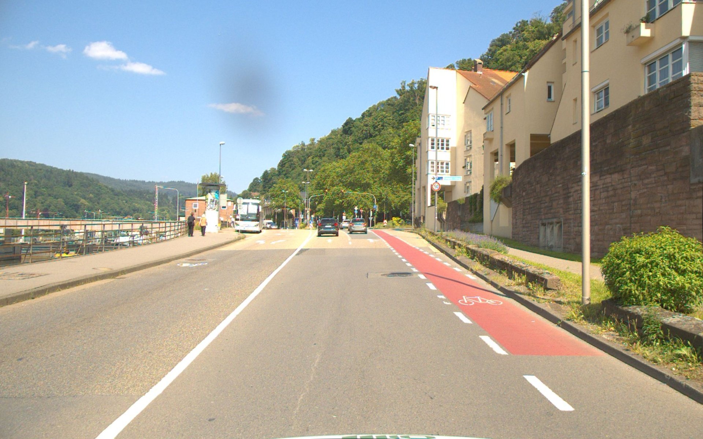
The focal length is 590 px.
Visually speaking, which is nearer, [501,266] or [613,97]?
[501,266]

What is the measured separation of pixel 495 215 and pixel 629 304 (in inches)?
1219

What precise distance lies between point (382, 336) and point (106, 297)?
261 inches

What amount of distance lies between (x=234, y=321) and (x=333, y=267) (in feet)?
30.1

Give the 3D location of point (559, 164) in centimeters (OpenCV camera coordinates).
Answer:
(762, -185, 2233)

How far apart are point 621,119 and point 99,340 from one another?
14.6 meters

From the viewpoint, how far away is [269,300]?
36.0 ft

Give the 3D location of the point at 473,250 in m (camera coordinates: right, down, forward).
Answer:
(3.85, 1.09, 19.61)

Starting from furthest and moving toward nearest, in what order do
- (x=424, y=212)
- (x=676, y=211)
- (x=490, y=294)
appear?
(x=424, y=212) > (x=676, y=211) > (x=490, y=294)

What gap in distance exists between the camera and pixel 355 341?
7353 millimetres

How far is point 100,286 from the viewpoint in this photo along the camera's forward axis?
13825mm

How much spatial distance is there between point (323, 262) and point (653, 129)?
10513 mm

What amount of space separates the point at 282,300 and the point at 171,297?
2346 millimetres

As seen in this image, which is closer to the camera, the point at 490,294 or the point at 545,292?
the point at 545,292

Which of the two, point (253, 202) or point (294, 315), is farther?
point (253, 202)

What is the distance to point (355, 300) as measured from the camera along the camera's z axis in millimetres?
11025

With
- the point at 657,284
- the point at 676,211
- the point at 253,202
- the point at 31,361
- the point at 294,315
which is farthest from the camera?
the point at 253,202

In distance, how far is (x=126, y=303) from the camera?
35.3ft

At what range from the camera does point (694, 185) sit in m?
13.0

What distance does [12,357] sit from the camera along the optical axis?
6659mm

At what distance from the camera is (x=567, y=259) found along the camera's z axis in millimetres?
17211

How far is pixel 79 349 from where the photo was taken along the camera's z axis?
7.06 metres

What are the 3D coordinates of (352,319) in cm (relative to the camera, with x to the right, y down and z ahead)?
(-7, 148, 881)
